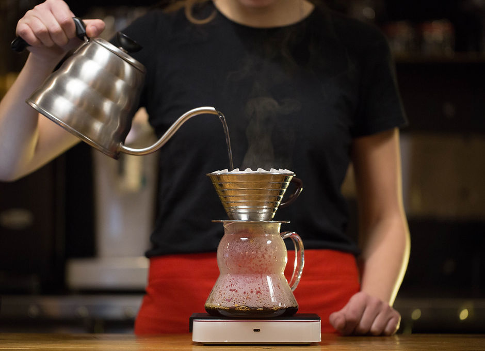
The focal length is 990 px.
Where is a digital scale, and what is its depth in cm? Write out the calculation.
Location: (256, 330)
Endpoints: (190, 330), (320, 330)
Span in the image = 320 - 190 = 130 px
Real span ≈ 15.8 cm
Depth = focal length × real span / span in the image = 990 × 15.8 / 130 = 120.3 cm
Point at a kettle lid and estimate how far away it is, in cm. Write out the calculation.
Location: (120, 53)
Endpoints: (95, 38), (145, 69)
Span in the image = √((145 - 95)² + (69 - 38)²) = 59 px
Real span ≈ 7.5 cm
Depth = focal length × real span / span in the image = 990 × 7.5 / 59 = 125.8 cm
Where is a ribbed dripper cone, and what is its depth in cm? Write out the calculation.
Location: (251, 192)
Endpoints: (217, 192), (284, 192)
Span in the image = 284 - 217 = 67 px
Real span ≈ 8.1 cm
Depth = focal length × real span / span in the image = 990 × 8.1 / 67 = 119.7 cm
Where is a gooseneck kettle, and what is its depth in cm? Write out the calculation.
Location: (99, 94)
Endpoints: (11, 45), (172, 134)
Span in the image = √((172 - 11)² + (134 - 45)²) = 184 px
Real span ≈ 23.2 cm
Depth = focal length × real span / span in the image = 990 × 23.2 / 184 = 124.8 cm
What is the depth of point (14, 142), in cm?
138.3
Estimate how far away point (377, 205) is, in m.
1.594
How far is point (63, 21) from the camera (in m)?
1.273
